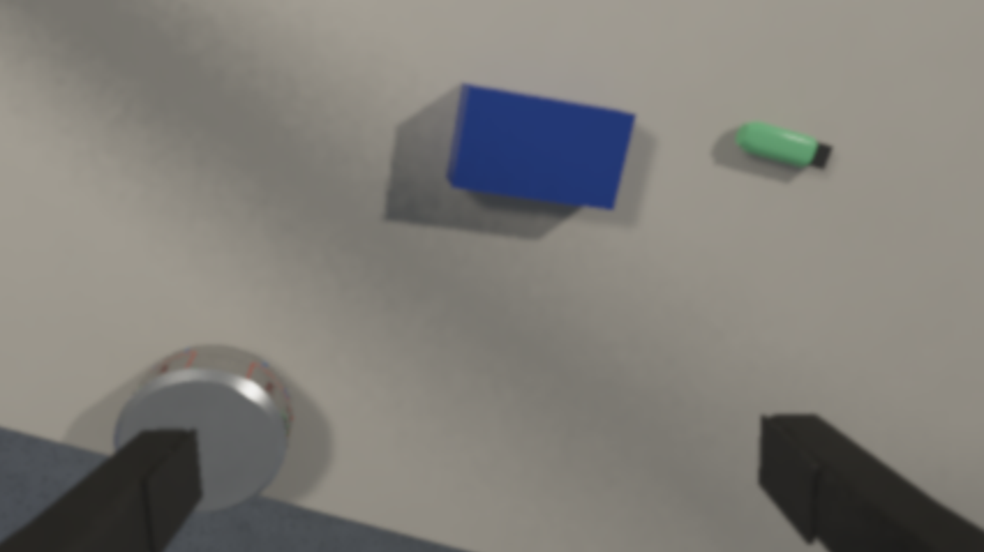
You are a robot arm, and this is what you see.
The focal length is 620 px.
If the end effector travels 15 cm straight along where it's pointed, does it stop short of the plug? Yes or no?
yes
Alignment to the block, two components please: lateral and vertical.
right: 3.3 cm / up: 5.0 cm
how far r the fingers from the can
24.3 cm
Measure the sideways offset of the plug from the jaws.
right: 16.9 cm
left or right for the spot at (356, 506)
left
